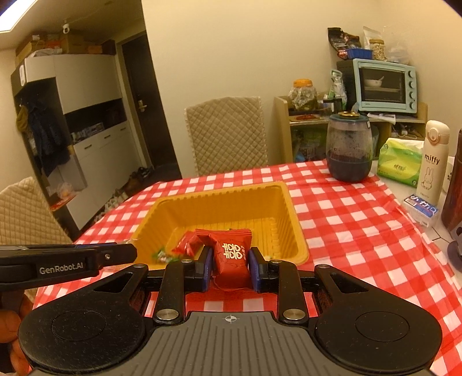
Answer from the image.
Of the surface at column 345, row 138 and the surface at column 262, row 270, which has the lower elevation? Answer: surface at column 345, row 138
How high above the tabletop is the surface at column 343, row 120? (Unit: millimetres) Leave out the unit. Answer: 156
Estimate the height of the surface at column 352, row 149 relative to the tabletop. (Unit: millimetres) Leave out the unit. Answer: 90
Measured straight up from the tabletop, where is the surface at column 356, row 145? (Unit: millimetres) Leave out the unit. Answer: 98
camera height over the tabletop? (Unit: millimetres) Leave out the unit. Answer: 258
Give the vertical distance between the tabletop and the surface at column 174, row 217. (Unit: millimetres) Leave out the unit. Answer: 23
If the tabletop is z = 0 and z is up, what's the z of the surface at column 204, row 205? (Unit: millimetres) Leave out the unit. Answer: 42
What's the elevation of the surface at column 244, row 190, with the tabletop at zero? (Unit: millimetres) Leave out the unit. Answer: 60
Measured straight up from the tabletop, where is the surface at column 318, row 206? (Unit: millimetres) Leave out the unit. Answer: 0
